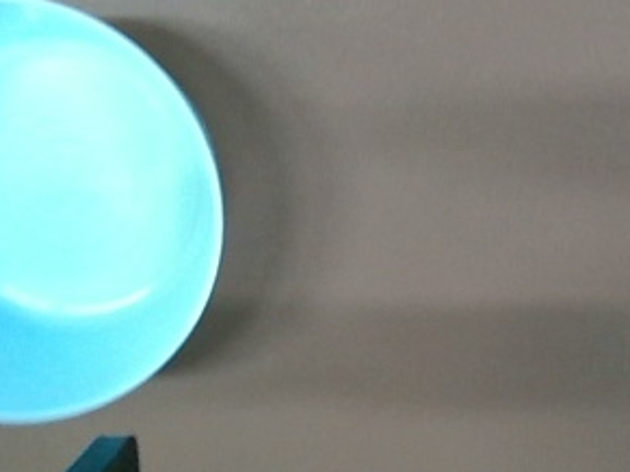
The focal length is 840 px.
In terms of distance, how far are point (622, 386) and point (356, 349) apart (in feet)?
0.302

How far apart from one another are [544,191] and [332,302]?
79mm

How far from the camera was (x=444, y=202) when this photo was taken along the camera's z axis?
0.893 feet

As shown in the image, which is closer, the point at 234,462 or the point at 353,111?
the point at 353,111

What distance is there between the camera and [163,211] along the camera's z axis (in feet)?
0.900

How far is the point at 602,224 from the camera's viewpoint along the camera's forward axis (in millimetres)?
268

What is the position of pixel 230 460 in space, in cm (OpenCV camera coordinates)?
(-2.8, 7.6, 30.3)

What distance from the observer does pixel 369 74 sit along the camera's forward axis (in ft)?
0.869

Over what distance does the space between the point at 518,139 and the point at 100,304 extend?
0.145 meters

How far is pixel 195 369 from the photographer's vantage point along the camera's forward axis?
0.973 ft

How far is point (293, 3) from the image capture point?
262 mm

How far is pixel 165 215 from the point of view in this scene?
27.4 centimetres

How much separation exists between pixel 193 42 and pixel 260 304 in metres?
0.088

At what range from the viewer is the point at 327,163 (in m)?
0.273

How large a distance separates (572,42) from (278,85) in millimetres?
95

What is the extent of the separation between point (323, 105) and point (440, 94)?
0.038 m

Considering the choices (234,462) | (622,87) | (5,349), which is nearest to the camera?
(622,87)

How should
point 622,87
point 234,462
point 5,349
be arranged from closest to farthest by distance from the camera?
point 622,87 → point 5,349 → point 234,462

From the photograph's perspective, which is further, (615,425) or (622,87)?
(615,425)

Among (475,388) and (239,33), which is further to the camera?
(475,388)

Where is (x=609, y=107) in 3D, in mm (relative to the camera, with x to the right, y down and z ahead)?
(95, -41, 258)

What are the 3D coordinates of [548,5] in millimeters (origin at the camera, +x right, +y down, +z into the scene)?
(73, -73, 252)

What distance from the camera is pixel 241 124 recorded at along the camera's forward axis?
274 mm
